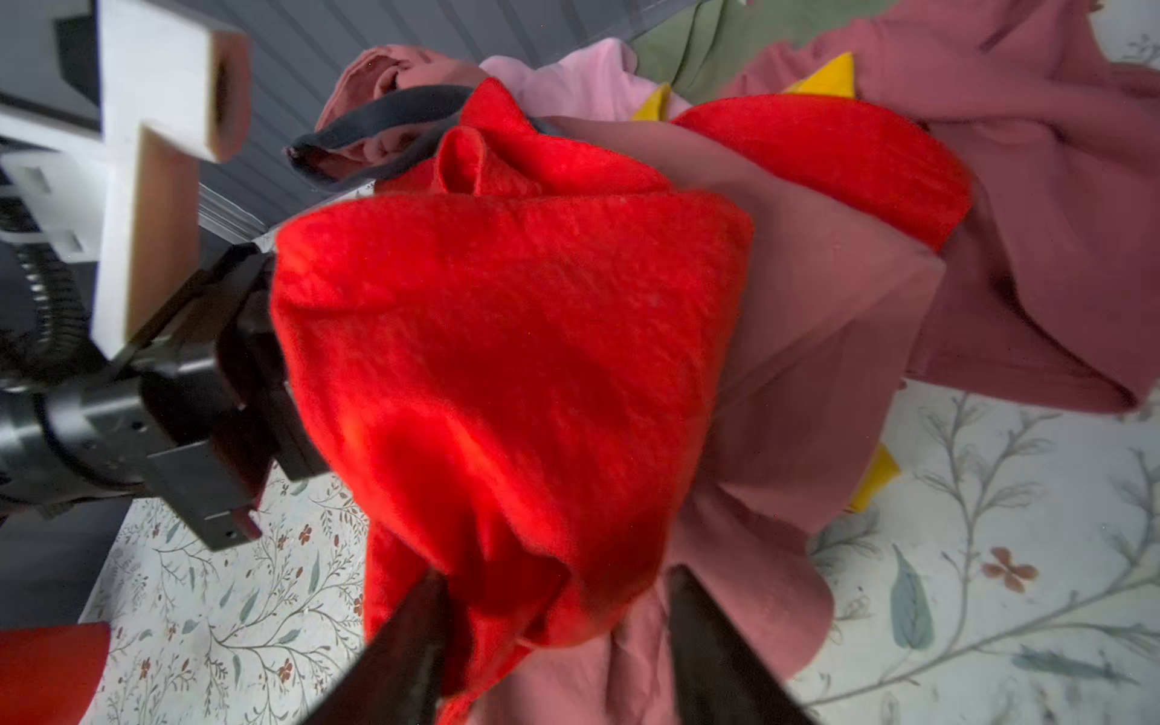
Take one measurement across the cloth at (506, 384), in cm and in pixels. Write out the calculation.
Real span ≈ 11.9 cm
Endpoints: (354, 494), (744, 213)
Apparent span = sqrt((744 - 354)^2 + (494 - 213)^2) = 481 px
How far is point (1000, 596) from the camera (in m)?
0.154
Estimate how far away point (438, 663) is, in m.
0.075
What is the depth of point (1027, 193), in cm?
15.9
